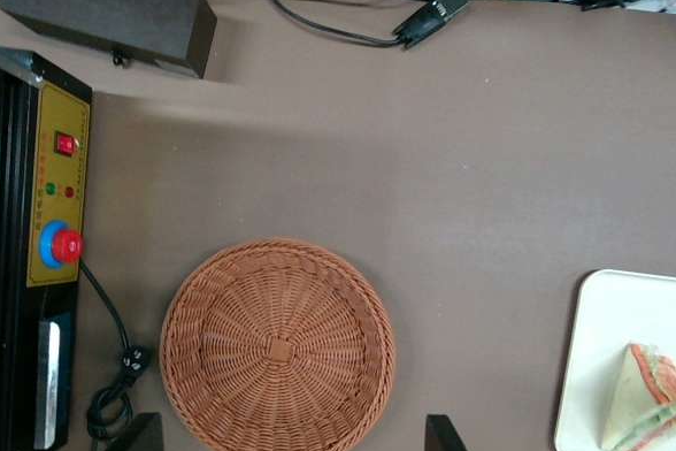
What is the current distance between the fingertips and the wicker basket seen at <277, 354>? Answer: approx. 0.430 metres
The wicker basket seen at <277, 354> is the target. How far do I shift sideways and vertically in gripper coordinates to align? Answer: left 0.055 metres / down 0.118 metres
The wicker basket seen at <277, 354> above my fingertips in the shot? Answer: yes
